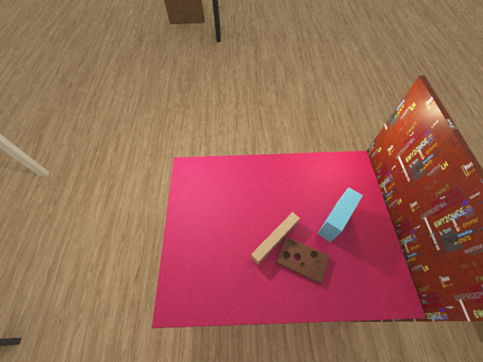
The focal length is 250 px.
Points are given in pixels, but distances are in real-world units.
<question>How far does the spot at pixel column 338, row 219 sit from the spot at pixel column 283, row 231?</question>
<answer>~8.2 in.</answer>
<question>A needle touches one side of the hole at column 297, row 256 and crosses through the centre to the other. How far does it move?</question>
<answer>~1.1 in.</answer>
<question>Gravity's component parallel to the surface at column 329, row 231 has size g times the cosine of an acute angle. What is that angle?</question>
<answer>~0°.</answer>
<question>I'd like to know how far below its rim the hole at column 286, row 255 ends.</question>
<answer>~0.7 in.</answer>
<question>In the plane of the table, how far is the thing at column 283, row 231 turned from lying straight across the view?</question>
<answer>~45°.</answer>
